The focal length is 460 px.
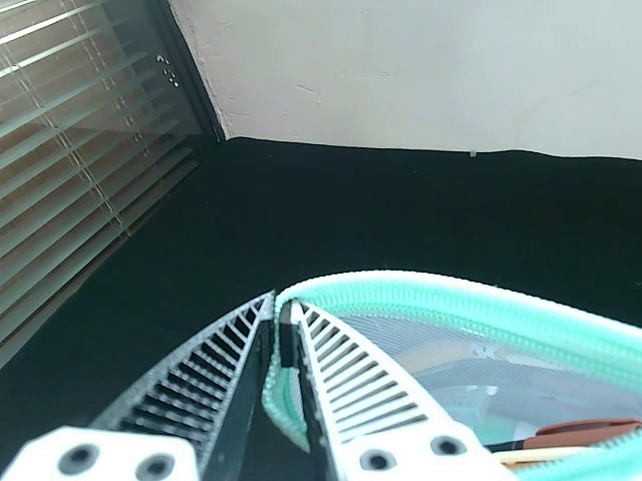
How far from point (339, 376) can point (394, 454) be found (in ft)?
0.084

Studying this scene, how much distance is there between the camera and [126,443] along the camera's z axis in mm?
73

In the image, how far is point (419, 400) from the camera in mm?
88

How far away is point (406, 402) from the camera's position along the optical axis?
88mm

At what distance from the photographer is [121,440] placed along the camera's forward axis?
74 mm

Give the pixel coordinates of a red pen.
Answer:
(587, 435)

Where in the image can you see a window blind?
[71,120]

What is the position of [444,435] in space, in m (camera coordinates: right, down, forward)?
(0.023, 0.034, 0.077)

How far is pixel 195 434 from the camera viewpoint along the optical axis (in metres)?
0.084

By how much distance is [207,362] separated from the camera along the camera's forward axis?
4.03 inches

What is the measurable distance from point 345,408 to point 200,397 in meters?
0.029

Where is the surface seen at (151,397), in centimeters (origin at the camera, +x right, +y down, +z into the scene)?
(-3.1, 3.2, 8.9)

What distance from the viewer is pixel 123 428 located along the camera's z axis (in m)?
0.082

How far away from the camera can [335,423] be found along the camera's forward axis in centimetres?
8.5
